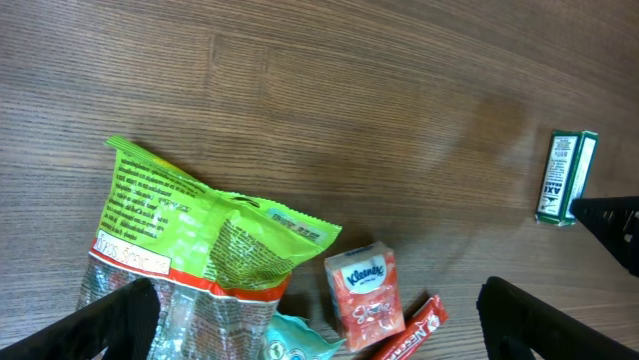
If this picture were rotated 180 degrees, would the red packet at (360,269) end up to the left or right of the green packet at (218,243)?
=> left
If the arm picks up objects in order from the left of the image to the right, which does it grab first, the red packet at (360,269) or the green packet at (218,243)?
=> the green packet
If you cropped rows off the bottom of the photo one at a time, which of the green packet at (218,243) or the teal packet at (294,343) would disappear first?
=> the teal packet
